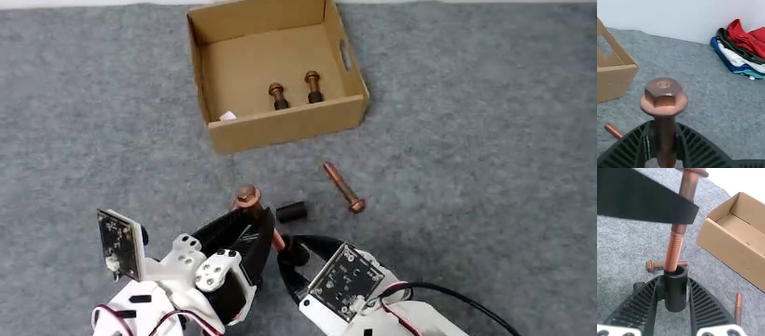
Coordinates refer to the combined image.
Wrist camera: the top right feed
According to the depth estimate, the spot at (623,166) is 9.4 cm from the camera.
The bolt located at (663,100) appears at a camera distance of 10.2 cm.
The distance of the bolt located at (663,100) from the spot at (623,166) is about 3.0 cm.
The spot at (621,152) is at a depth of 10.1 cm.
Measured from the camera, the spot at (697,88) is 53.1 cm away.
